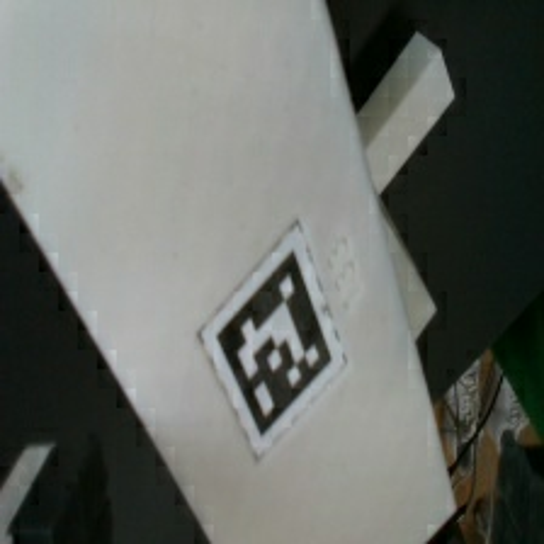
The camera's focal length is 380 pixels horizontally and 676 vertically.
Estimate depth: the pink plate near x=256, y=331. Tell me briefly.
I don't see any pink plate in this image.
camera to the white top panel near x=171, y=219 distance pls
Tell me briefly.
It's roughly 73 millimetres from the lens.
